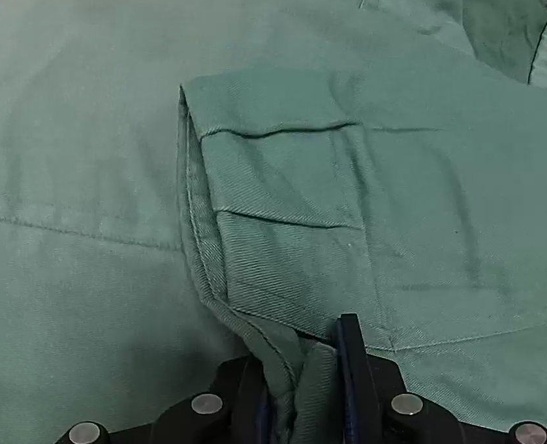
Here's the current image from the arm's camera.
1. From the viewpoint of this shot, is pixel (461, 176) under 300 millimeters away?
Yes.
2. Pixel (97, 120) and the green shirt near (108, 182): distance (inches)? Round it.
roughly 1 inch
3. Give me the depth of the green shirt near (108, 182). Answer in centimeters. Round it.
12 centimeters.
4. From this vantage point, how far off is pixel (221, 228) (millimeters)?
About 114 millimeters.
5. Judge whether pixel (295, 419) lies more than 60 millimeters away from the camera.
Yes.
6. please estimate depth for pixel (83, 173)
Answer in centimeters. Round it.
I'd say 12 centimeters.
